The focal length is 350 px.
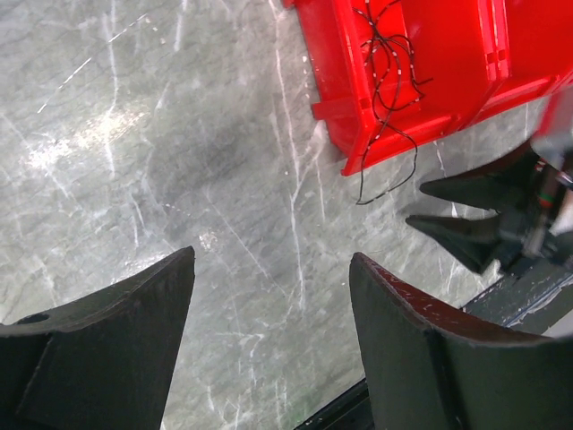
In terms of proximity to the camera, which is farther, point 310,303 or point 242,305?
point 310,303

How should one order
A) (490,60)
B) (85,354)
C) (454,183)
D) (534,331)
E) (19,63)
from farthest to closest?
(534,331)
(454,183)
(490,60)
(19,63)
(85,354)

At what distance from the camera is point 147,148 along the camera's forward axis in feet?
0.861

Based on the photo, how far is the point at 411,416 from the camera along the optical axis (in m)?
0.078

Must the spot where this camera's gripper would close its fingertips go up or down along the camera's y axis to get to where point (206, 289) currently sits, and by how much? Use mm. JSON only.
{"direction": "down", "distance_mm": 44}

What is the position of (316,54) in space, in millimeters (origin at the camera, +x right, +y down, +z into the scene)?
(24, -127, 272)

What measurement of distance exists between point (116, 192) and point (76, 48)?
0.328ft

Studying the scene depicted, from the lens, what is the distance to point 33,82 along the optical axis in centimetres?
23.1

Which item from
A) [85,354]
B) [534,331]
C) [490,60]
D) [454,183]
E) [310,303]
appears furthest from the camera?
[534,331]

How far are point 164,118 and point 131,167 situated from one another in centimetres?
4.4

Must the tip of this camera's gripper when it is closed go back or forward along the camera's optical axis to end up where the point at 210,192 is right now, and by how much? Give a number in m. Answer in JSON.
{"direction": "forward", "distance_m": 0.136}

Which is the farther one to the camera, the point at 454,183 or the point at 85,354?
the point at 454,183

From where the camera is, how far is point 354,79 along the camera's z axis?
22.6cm

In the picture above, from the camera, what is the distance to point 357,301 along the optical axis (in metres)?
0.133

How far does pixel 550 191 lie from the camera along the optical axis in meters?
0.219

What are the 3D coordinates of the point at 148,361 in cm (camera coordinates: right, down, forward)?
(-4.0, 4.2, 10.1)

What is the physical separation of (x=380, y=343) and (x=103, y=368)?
0.072 metres

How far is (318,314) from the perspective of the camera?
34.4 cm

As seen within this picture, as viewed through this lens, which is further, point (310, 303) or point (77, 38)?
point (310, 303)

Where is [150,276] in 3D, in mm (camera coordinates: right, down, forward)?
(-42, 18, 109)

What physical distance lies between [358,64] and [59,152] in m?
0.213

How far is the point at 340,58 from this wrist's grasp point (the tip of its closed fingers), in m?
0.160

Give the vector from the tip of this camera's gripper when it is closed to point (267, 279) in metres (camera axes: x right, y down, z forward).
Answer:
(-0.010, 0.038, 0.169)

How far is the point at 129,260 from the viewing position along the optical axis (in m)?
0.274

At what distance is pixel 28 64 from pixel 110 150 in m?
0.071

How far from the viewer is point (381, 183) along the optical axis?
33.9 centimetres

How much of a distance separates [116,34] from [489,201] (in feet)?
1.059
